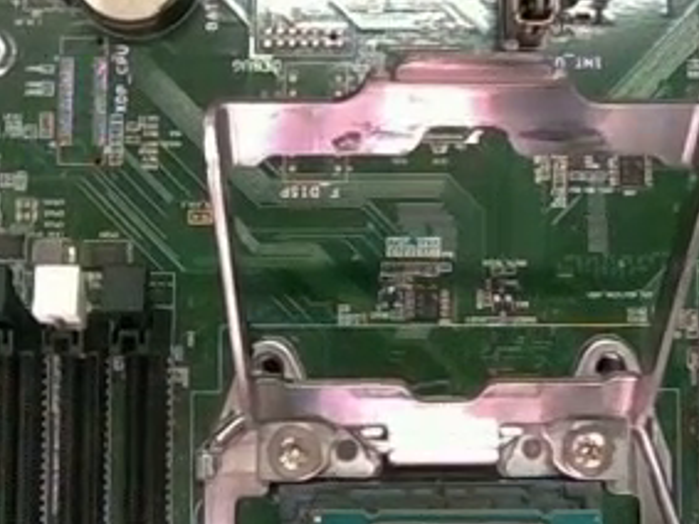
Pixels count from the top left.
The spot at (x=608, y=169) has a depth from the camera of 6.4in.
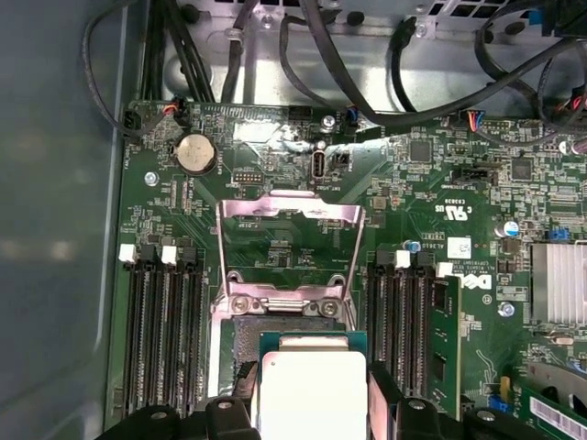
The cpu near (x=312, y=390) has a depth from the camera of 5.6in.
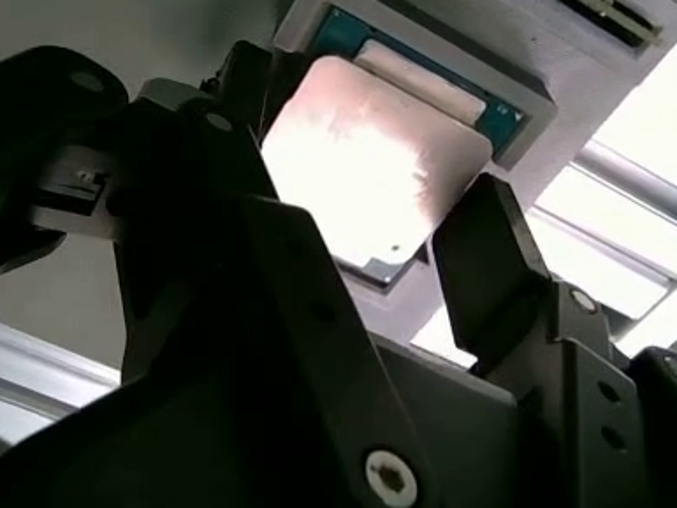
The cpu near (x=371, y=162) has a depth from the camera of 5.7in.
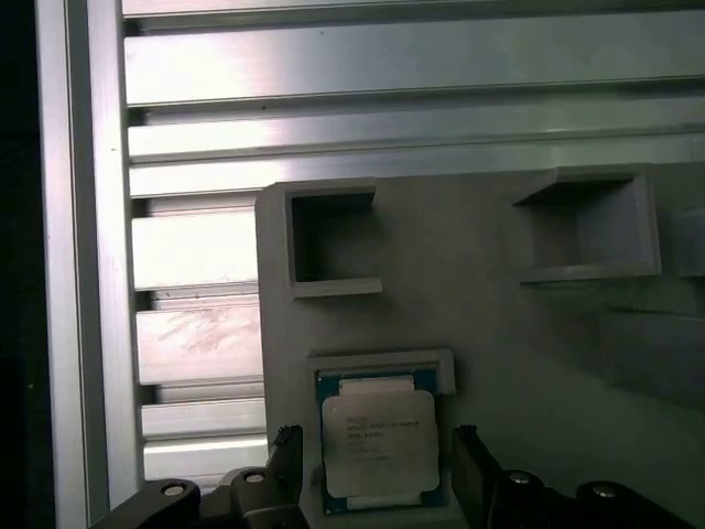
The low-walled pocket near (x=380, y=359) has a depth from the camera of 6.7in.
